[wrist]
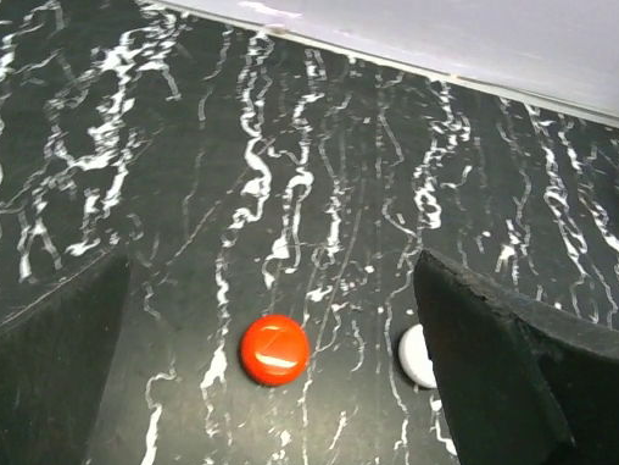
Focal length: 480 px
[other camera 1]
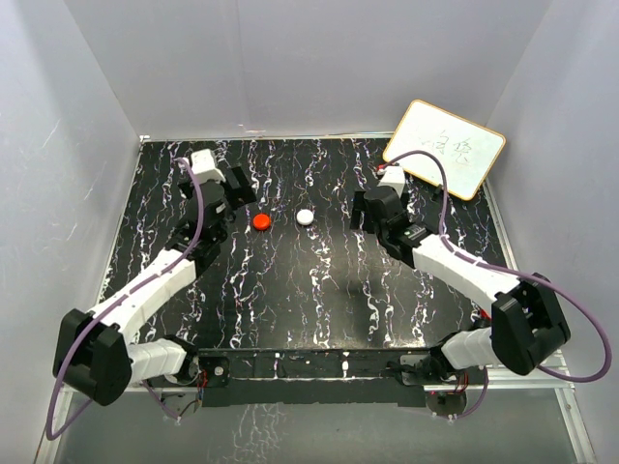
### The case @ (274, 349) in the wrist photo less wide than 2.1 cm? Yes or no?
no

